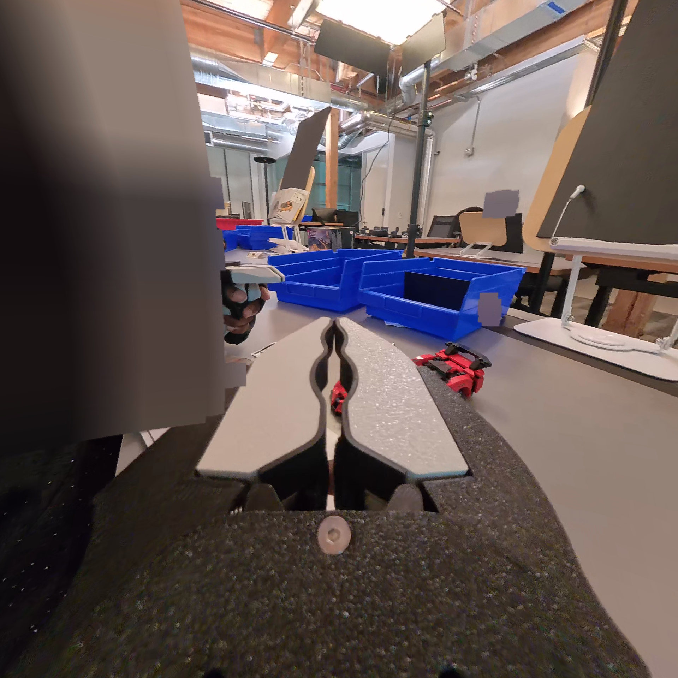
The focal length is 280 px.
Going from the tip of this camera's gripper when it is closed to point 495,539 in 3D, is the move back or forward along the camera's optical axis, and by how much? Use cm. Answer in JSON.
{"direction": "back", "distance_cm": 9.1}

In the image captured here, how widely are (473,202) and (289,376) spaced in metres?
5.928

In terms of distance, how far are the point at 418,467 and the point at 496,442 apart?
0.022 meters

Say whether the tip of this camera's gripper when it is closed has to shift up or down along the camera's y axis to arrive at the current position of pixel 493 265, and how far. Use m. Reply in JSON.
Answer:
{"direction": "up", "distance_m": 0.154}

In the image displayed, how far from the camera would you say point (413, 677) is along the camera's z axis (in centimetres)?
3.7

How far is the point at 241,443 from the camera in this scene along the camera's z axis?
7.0cm

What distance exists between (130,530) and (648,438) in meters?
0.401

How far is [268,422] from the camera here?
75mm

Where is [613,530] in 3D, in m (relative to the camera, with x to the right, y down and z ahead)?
(0.180, 0.125, 0.187)

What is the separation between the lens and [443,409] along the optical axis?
0.080 meters

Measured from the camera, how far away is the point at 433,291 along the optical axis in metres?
0.599

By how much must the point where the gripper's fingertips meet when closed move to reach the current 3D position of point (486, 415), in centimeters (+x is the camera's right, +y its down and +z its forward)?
(15.5, 8.8, 15.2)

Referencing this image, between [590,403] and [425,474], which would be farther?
[590,403]

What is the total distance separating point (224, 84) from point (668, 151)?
520.5 cm

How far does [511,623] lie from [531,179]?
5522mm

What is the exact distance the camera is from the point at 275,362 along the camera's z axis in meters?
0.097

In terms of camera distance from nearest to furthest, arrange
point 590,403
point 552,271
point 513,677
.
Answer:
point 513,677, point 590,403, point 552,271

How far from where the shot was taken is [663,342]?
0.439 meters

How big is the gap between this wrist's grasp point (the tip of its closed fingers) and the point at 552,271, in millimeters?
1783

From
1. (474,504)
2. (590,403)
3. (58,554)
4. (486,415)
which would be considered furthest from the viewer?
(590,403)

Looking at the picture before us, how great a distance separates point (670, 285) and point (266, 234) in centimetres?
194.3

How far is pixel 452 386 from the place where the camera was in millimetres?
296

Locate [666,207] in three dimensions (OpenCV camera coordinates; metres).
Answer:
(0.446, -0.179, 0.387)

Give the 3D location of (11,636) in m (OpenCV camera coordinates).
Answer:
(-0.150, 0.137, 0.131)

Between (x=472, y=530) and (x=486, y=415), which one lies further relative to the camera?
(x=486, y=415)

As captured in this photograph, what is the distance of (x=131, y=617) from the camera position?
1.61 inches
